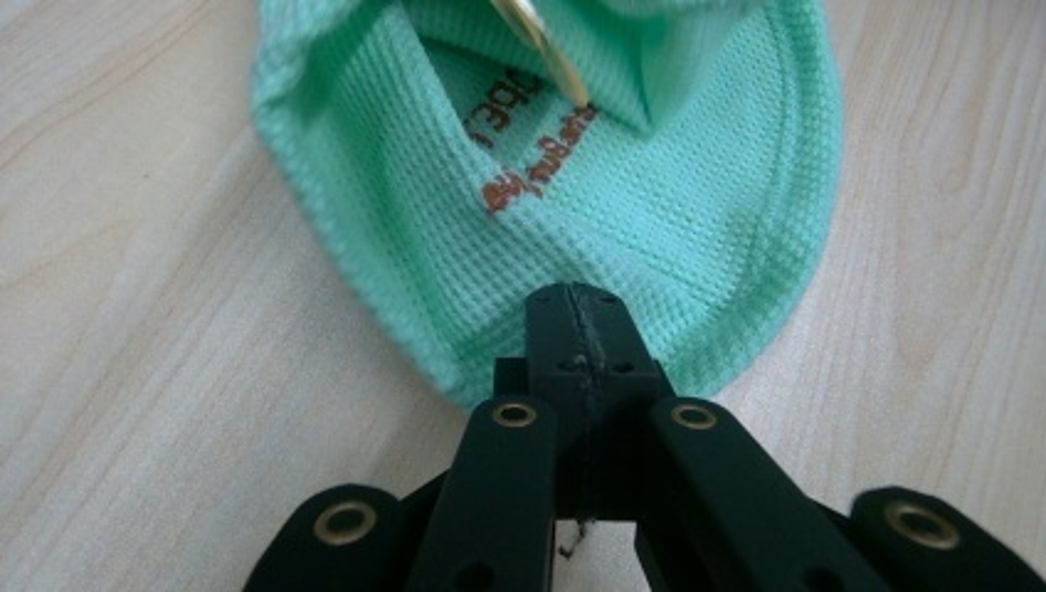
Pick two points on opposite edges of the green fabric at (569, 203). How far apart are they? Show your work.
True size ≈ 10.6 cm
Endpoints: (302, 203), (830, 203)
Apparent size = 830 − 302 = 528 px
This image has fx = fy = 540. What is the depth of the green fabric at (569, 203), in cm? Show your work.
Depth = focal length × true size ÷ apparent size = 540 × 10.6 ÷ 528 = 10.8 cm
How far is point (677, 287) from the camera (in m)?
0.10
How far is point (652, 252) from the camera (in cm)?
10.4
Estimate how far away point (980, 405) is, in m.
0.12
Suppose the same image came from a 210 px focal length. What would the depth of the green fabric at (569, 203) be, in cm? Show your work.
Depth = focal length × true size ÷ apparent size = 210 × 10.6 ÷ 528 = 4.2 cm
